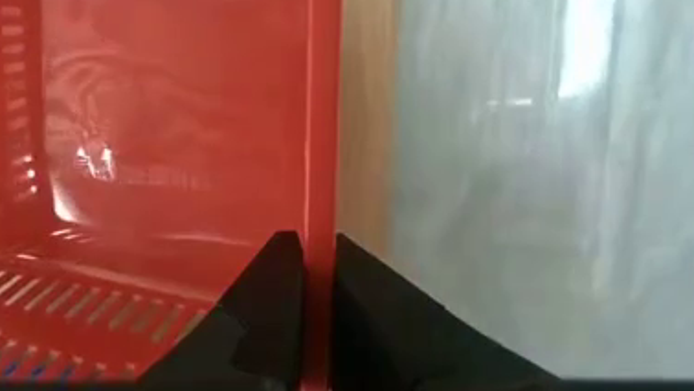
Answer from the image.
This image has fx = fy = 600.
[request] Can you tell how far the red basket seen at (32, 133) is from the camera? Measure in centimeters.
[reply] 19.9 centimeters.
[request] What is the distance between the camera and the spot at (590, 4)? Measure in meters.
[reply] 0.198 meters.
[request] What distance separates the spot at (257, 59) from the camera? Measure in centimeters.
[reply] 17.8 centimeters.
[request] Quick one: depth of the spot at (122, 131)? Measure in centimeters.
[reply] 19.4 centimeters.
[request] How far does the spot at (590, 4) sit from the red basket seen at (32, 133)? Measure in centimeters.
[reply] 19.4 centimeters.
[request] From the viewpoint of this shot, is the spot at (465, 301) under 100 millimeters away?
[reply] No.
